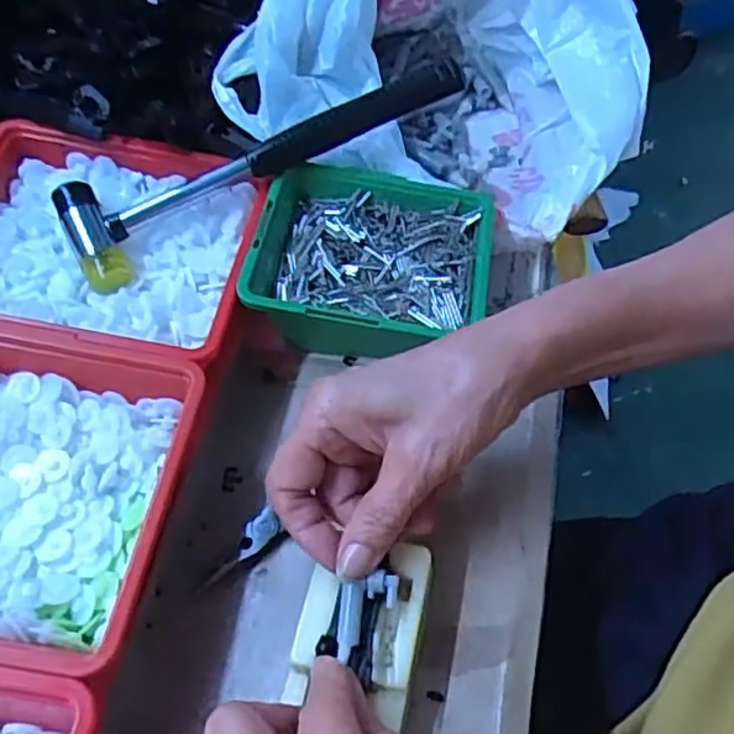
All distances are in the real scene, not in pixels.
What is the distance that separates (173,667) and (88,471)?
98 millimetres

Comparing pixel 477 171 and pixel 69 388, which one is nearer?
pixel 69 388

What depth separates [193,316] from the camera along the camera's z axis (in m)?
0.398

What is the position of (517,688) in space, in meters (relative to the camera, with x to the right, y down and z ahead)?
(0.063, 0.134, 0.309)

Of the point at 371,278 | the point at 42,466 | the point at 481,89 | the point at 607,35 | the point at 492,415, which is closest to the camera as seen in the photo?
the point at 492,415

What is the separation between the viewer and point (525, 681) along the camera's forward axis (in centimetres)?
31.1

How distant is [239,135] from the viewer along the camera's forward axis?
448mm

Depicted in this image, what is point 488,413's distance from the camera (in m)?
0.287

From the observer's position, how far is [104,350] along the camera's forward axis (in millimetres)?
352

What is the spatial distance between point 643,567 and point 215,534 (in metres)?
0.223

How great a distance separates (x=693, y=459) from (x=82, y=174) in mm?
977

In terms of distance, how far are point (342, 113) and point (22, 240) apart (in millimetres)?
194

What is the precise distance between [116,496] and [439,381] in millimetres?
166

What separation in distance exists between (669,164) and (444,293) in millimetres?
1363

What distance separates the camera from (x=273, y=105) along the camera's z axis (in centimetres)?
43.5

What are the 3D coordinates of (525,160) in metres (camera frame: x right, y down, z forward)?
(0.106, -0.138, 0.492)

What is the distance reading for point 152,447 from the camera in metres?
0.348

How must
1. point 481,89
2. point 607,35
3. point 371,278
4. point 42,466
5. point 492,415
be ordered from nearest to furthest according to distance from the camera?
1. point 492,415
2. point 42,466
3. point 371,278
4. point 607,35
5. point 481,89

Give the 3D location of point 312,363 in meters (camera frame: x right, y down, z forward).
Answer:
(-0.031, -0.002, 0.415)

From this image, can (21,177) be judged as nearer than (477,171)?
Yes

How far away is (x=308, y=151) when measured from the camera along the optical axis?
1.379 feet

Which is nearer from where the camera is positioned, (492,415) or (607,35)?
(492,415)

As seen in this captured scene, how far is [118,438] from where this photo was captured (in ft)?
1.153
